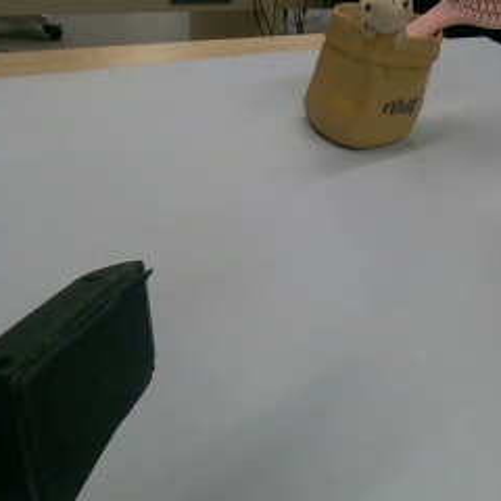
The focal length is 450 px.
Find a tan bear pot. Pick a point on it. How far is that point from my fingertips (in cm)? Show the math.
Where the fingertips would meet: pixel (356, 280), depth ~ 11.4 cm
Tan bear pot: pixel (364, 97), depth ~ 28.9 cm
Forward = object depth - fingertip depth = 28.9 - 11.4 = 17.5 cm
Right of the fingertips ~ 2.0 cm
Down from the fingertips ~ -10.6 cm
Total distance = sqrt(forward**2 + right**2 + down**2) = sqrt(17.5**2 + 2.0**2 + (-10.6)**2) = 20.6 cm
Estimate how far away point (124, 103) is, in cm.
31.0
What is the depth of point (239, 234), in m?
0.23
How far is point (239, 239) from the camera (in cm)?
22.8
